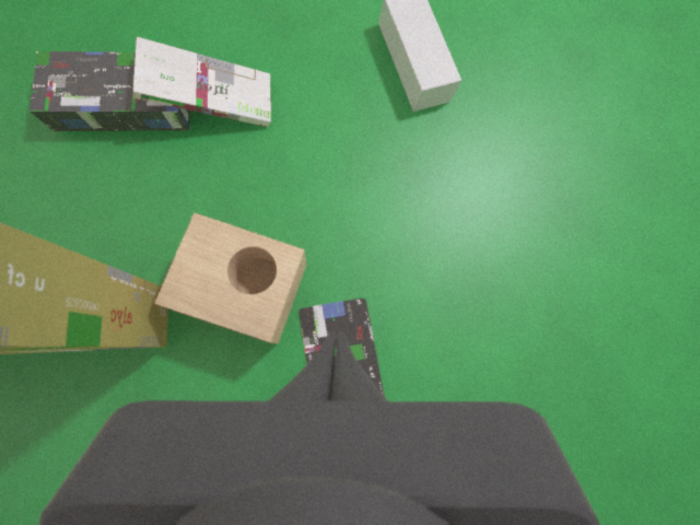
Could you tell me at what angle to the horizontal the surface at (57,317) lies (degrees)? 90°
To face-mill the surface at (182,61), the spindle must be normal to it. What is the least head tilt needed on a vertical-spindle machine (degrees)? 24°
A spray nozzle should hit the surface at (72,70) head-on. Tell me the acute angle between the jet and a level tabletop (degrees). 90°
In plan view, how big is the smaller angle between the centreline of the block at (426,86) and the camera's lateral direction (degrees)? 71°
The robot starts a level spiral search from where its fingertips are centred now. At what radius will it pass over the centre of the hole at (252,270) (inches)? 3 inches
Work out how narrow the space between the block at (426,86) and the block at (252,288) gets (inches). 7 inches
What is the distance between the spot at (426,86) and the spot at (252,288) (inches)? 8 inches
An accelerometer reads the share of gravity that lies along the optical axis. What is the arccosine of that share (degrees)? 13°
